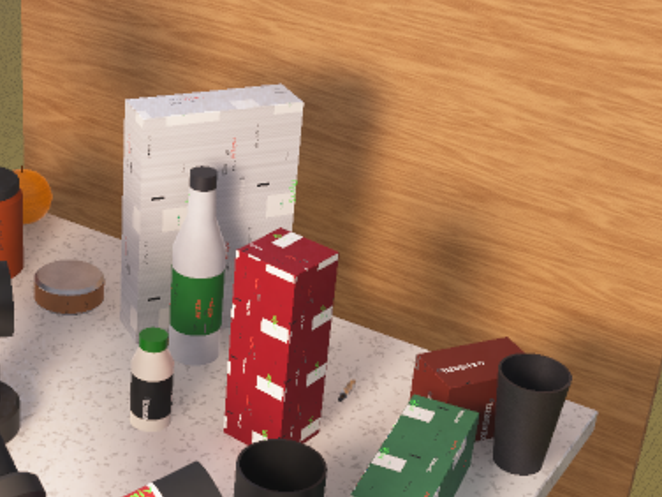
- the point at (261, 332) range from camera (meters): 1.40
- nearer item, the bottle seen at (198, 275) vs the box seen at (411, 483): box
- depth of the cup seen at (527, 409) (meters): 1.43
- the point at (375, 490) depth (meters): 1.31
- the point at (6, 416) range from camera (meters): 1.42
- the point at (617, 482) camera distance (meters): 1.92
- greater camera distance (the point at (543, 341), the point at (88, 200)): point at (88, 200)
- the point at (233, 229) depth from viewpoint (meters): 1.62
